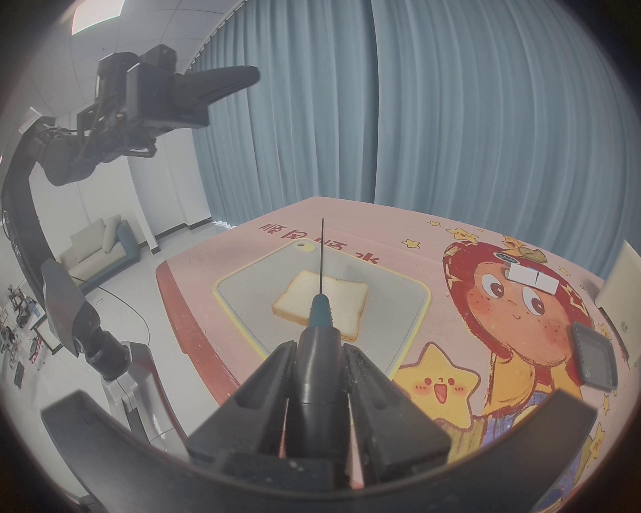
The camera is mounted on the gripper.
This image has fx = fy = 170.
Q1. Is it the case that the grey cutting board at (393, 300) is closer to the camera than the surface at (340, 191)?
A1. Yes

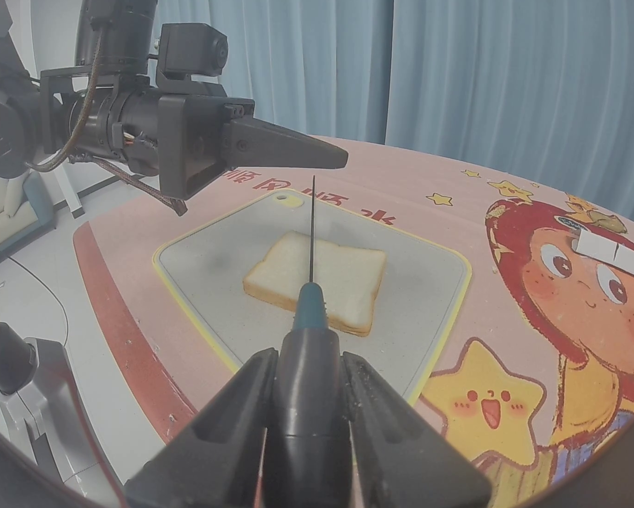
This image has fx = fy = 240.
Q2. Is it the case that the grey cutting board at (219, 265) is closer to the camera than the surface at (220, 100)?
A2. No

